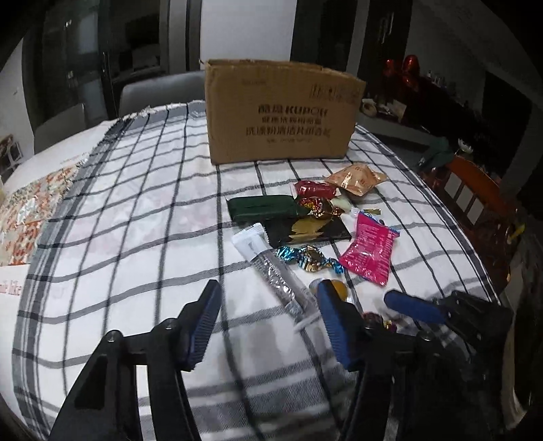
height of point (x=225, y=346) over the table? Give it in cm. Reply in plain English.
Its height is 0.0cm.
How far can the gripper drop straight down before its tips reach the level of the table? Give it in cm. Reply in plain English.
The drop is 4.7cm.
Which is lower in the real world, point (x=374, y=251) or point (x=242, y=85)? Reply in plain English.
Point (x=374, y=251) is lower.
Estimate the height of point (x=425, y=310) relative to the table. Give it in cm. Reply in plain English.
Its height is 4.7cm.
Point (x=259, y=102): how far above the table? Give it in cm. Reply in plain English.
Its height is 9.7cm.
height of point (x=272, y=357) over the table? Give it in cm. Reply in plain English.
Its height is 0.0cm.
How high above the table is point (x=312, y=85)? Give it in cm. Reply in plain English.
Its height is 12.6cm.
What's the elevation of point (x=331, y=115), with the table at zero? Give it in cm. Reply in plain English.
It's 8.3cm up.
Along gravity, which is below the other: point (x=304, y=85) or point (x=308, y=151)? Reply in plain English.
Point (x=308, y=151) is lower.
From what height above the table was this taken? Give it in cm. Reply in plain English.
The camera is at 16.9cm.
